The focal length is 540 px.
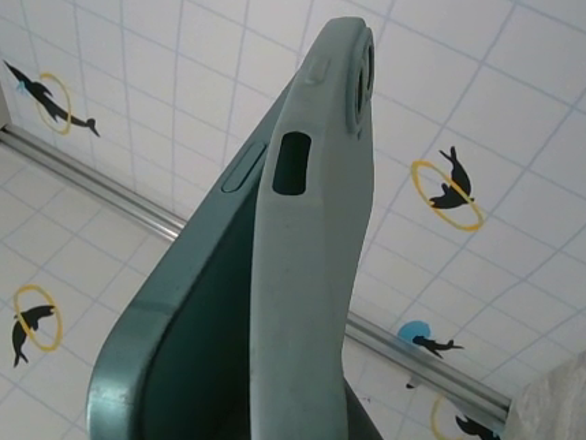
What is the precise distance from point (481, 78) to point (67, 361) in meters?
0.652

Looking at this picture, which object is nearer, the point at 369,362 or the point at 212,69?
the point at 212,69

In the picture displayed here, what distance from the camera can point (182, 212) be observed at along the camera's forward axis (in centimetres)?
88.0

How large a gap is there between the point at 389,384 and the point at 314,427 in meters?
0.814

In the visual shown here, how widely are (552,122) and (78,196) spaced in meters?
0.739

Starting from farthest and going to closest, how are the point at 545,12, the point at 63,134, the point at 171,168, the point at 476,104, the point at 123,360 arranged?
1. the point at 63,134
2. the point at 171,168
3. the point at 476,104
4. the point at 545,12
5. the point at 123,360

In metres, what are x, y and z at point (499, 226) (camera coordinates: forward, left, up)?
(0.592, -0.227, -0.007)

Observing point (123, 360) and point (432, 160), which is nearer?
point (123, 360)

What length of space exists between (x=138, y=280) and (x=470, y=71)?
591 millimetres

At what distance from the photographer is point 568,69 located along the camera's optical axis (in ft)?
1.437

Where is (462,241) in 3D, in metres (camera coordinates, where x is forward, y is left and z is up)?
(0.633, -0.199, -0.025)

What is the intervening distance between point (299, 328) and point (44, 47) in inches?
31.74

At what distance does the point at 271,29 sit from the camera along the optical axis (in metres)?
0.548

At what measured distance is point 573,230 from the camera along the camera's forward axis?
0.549 metres

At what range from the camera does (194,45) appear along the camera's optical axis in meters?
0.611

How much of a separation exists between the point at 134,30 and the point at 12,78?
12.66 inches

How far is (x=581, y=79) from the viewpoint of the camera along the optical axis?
43.9cm

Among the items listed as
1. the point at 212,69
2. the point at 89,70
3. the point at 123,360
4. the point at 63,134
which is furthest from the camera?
the point at 63,134

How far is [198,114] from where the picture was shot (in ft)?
2.263

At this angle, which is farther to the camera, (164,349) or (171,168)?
(171,168)

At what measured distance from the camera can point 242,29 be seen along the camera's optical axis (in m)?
0.564

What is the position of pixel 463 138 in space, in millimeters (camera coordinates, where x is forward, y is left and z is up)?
(534, -170, 81)

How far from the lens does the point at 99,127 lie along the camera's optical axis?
819mm
